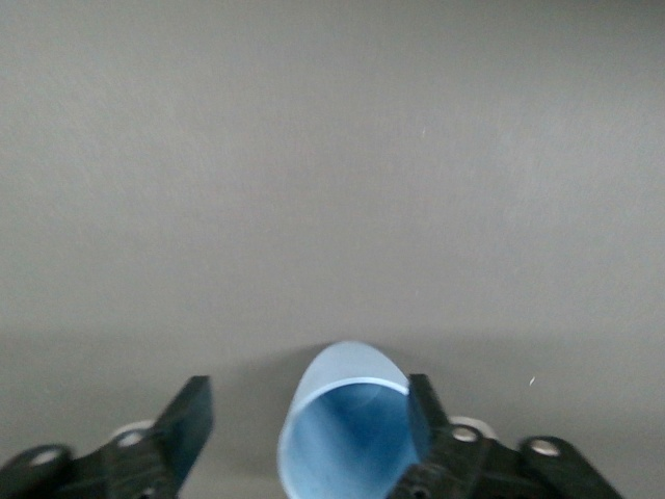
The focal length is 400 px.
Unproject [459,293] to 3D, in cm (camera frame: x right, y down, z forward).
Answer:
(9.3, 3.0, 30.2)

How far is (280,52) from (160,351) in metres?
0.23

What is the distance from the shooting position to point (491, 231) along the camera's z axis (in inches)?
11.92

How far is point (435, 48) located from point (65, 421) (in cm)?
38.0

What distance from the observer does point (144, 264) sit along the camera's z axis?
0.935ft

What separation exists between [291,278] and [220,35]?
180 mm

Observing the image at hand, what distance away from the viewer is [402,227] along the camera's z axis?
29.8 cm

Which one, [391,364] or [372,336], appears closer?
[391,364]

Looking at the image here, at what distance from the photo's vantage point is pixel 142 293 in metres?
0.29

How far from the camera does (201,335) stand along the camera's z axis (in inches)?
11.39

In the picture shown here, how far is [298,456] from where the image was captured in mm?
202

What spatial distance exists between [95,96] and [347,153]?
0.595ft

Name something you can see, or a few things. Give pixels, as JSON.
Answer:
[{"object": "cup", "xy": [347, 420]}]

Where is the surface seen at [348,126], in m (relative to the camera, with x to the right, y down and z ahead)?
(0.009, -0.093, 0.293)

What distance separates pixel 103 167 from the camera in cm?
28.1

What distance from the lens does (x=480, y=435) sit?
11.0 centimetres
